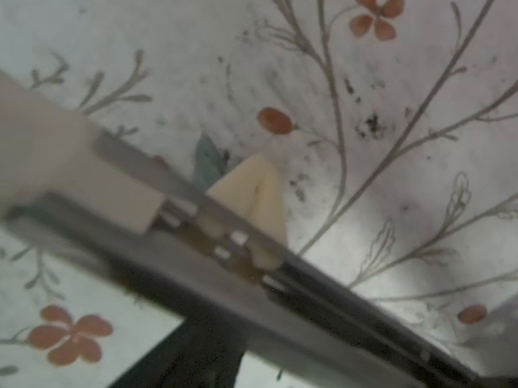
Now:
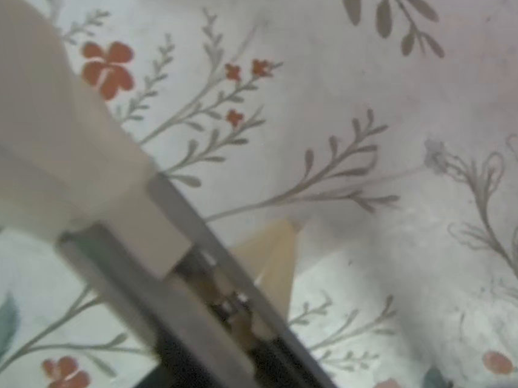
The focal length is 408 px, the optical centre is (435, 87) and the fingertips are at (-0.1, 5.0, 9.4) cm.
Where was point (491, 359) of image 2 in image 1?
[267, 117]
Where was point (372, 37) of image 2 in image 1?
out of view
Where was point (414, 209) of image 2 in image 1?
out of view
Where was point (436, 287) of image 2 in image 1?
[192, 34]
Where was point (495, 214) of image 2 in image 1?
out of view
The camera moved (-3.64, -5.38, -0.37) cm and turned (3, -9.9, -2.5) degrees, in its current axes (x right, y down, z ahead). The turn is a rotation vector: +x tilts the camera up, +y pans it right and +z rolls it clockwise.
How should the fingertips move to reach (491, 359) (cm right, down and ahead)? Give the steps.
Match in image 1: (267, 117)
Lens distortion: small
Without the rotation = (267, 117) rotated by (-3, 9.9, 2.5) degrees = (343, 131)
Parallax in y = 131 - 359 = -228 px
Pixels from centre = 131 - 87 = 44 px
Depth = (focal length · move down - pixels from centre · move ahead) / parallax = (408 · (-5.38) - 44 · (-0.37)) / (-228) = (-2195.04 - (-16.28)) / (-228) = -2178.76 / (-228) = 9.6 cm
Right of the camera ≈ 1.3 cm
Down from the camera ≈ 6.0 cm
From the fingertips = (right, down, depth) - fingertips = (1.3, 6.0, 9.6) - (-0.1, 5.0, 9.4) = (1.4, 1.0, 0.2) cm
Between the fingers? yes
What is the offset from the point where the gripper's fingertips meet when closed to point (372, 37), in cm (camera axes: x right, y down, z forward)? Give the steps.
Match in image 1: out of view, so can't triangulate
Depth ≈ 9.0 cm
Right of the camera = (x - centre x) · depth / focal length = (372 - 435) · 9.0 / 408 = -1.4 cm
Down from the camera = (y - centre y) · depth / focal length = (37 - 87) · 9.0 / 408 = -1.1 cm
From the fingertips = (right, down, depth) - fingertips = (-1.4, -1.1, 9.0) - (-0.1, 5.0, 9.4) = (-1.3, -6.1, -0.4) cm
Between the fingers? no
